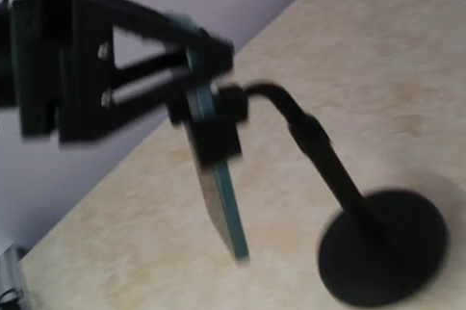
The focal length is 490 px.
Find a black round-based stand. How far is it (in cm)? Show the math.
Location: (370, 271)
Edges: (326, 287), (439, 212)
Apparent size = √((439 - 326)² + (287 - 212)²) = 136 px
Actual size ≈ 11.5 cm
Distance = focal length × actual size / apparent size = 490 × 11.5 / 136 = 41.4 cm
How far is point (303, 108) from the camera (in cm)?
60.8
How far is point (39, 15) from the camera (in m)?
0.198
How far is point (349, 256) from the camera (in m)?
0.404
